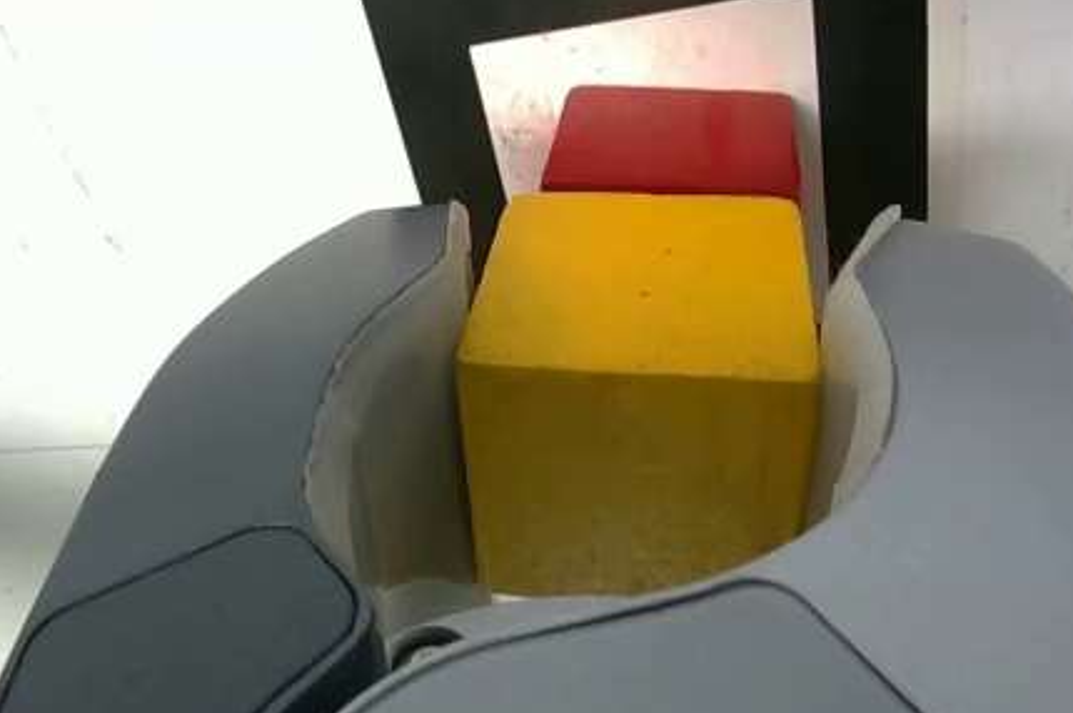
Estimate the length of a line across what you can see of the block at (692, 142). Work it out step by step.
True size: about 3.9 cm
Edge pixels: (554, 136), (793, 148)
Size in pixels = sqrt((793 - 554)^2 + (148 - 136)^2) = 239 px
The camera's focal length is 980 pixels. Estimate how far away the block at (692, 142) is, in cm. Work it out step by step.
Distance = focal length * true size / size in pixels = 980 * 3.9 / 239 = 16.0 cm
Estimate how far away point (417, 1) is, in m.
0.18
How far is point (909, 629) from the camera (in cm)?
5.9
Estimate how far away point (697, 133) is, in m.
0.16
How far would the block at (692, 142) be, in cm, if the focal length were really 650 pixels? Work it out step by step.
Distance = focal length * true size / size in pixels = 650 * 3.9 / 239 = 10.6 cm
